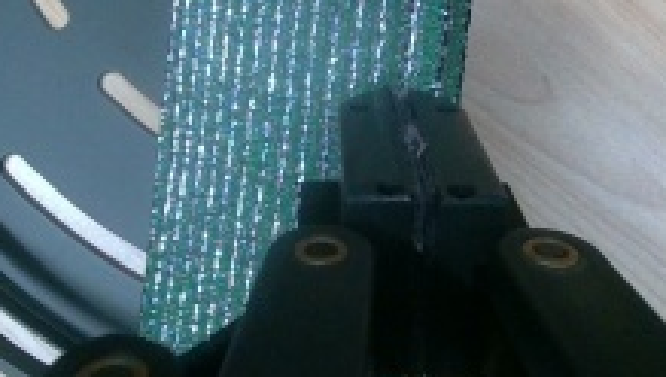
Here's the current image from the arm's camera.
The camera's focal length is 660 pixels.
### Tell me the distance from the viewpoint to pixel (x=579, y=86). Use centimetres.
21.2 centimetres

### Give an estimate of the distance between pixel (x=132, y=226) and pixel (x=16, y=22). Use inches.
3.0 inches

